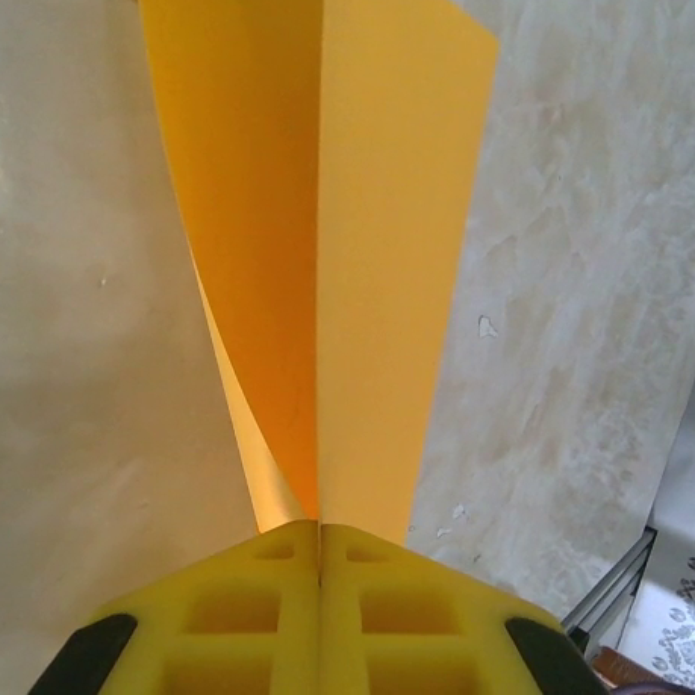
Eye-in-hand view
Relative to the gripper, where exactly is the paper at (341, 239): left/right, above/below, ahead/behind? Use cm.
0.4 cm to the right, 3.4 cm up and 5.5 cm forward.
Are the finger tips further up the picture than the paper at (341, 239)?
No.
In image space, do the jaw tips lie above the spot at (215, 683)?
Yes.
